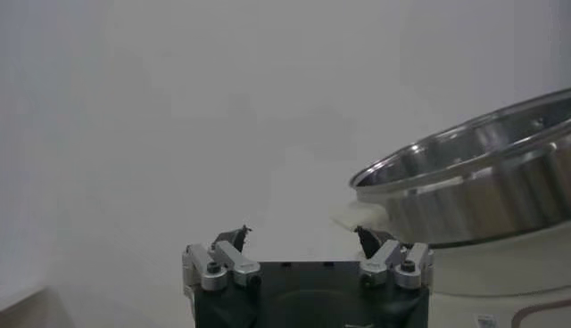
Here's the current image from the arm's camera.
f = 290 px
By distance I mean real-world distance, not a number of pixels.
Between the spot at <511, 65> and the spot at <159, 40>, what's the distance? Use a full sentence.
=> The distance of the spot at <511, 65> from the spot at <159, 40> is about 33.6 inches.
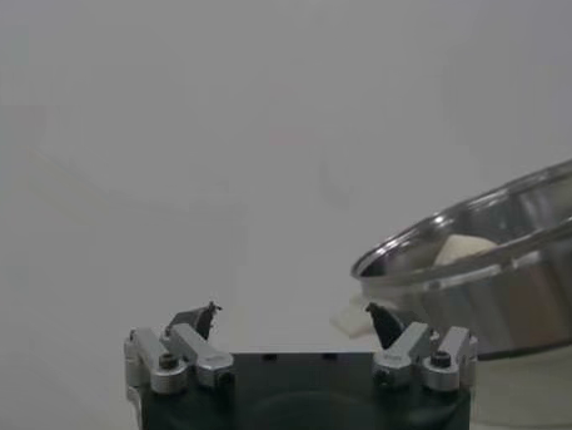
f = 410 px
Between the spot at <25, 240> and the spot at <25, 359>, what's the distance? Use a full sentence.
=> The distance of the spot at <25, 240> from the spot at <25, 359> is about 7.0 inches.
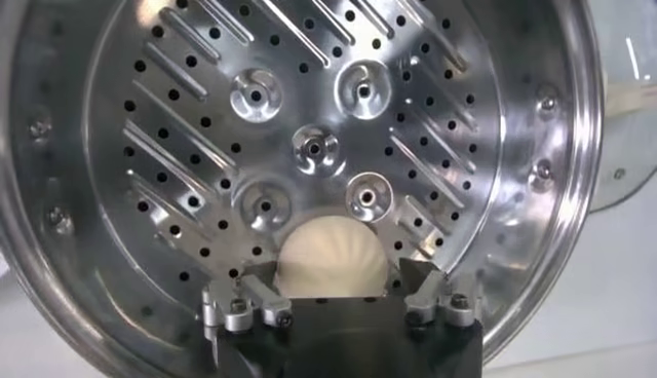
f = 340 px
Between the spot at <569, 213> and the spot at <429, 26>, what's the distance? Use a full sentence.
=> The distance of the spot at <569, 213> from the spot at <429, 26> is about 5.8 inches.
